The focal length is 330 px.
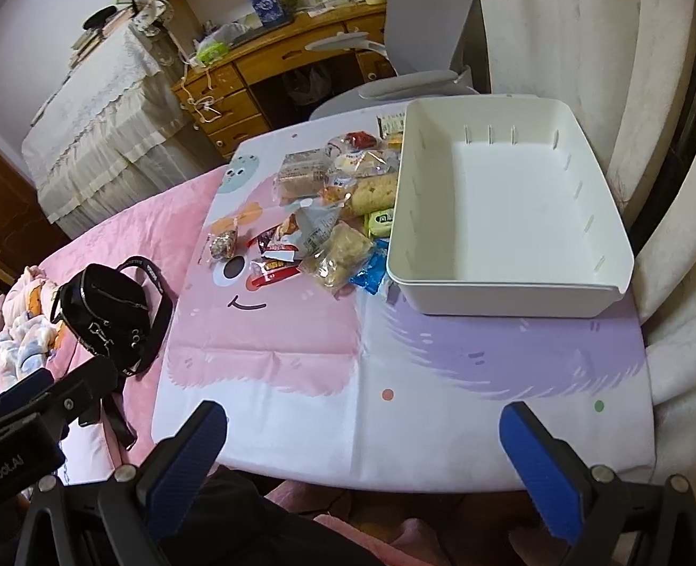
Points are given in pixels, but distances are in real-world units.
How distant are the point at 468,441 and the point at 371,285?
0.209 meters

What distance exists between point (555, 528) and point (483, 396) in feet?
0.866

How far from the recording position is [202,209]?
0.847 metres

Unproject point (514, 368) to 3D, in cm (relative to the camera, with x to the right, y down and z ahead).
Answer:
(17.6, 8.8, 30.6)

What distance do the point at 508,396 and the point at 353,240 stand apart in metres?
0.263

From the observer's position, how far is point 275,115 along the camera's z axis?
1503mm

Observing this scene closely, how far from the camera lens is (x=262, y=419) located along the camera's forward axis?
14.55 inches

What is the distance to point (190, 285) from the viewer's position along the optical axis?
0.531 metres

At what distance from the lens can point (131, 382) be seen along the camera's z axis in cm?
65.4

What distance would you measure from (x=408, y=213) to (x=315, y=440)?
0.942 feet

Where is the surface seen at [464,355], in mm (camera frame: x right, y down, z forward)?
(126, 77, 330)

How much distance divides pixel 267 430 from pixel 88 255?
1.260 metres

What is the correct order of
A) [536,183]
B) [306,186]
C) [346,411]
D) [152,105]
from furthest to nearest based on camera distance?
[152,105], [306,186], [536,183], [346,411]

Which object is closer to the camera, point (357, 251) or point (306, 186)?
point (357, 251)

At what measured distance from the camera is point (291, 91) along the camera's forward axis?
1.577 metres

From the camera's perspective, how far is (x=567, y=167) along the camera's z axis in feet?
1.281

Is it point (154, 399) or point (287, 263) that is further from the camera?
point (154, 399)

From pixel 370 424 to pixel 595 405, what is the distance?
24.9 cm

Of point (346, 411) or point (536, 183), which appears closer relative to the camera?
point (346, 411)

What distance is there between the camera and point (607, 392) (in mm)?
253

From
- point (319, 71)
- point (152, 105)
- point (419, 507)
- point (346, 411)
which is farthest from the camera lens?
point (319, 71)

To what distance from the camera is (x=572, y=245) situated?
34.4cm

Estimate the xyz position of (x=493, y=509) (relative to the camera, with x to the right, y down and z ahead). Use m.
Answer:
(0.412, 0.639, 0.699)
